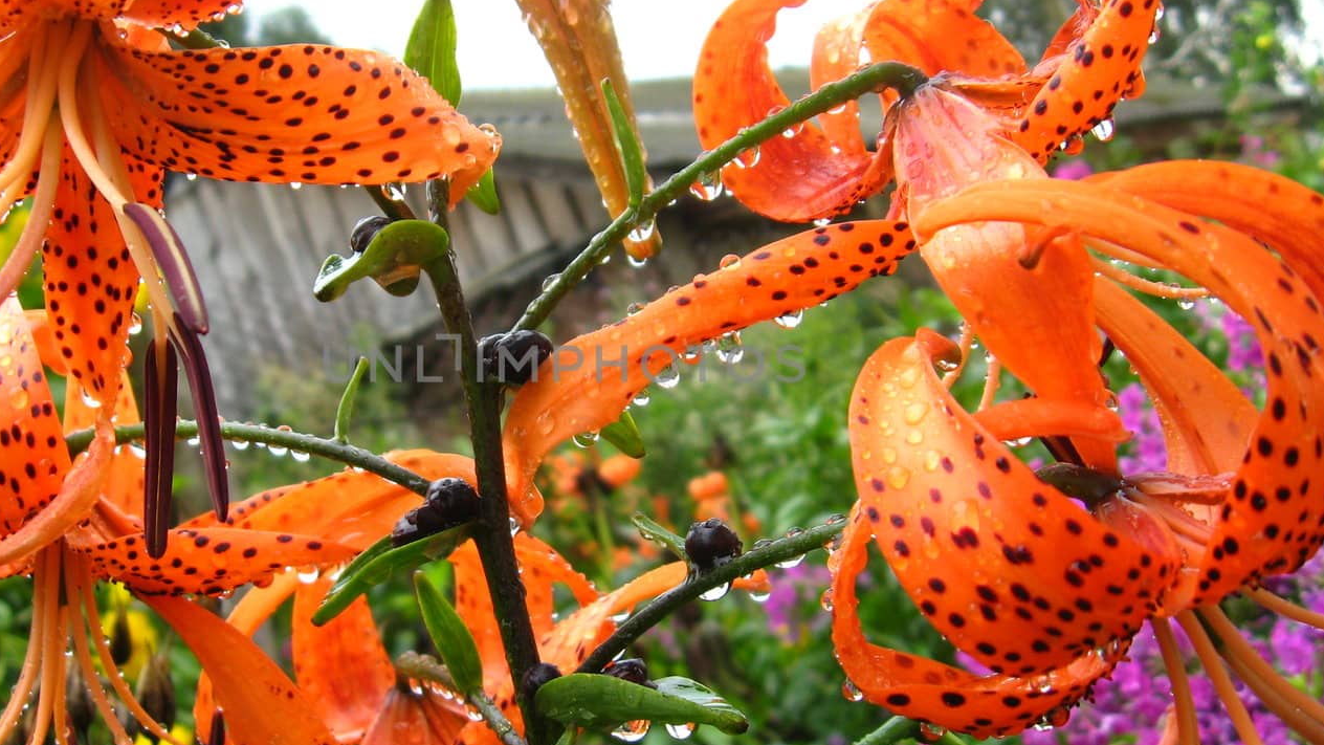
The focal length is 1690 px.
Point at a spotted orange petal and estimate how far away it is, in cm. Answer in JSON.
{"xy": [678, 330], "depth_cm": 29.4}
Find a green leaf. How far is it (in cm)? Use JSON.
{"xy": [636, 702], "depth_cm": 26.8}
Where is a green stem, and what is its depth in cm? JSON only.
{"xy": [512, 585], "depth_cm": 30.0}
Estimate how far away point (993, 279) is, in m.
0.268
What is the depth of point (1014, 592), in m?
0.250
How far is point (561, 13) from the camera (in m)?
0.349
